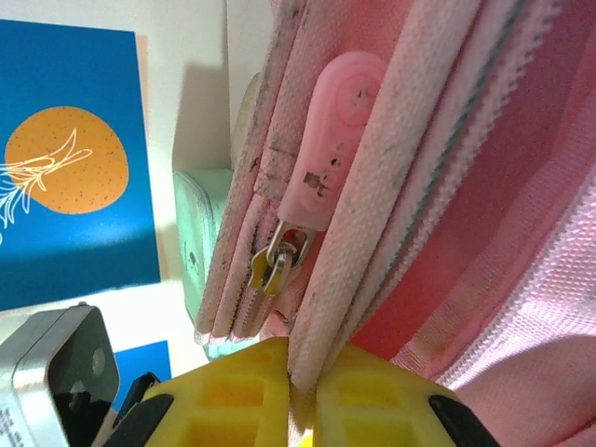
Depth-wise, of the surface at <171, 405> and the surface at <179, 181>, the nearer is the surface at <171, 405>.
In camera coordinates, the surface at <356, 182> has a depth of seven centimetres.
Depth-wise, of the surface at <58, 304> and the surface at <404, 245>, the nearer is the surface at <404, 245>.
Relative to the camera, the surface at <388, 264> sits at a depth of seven centimetres.
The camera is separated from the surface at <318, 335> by seven centimetres.
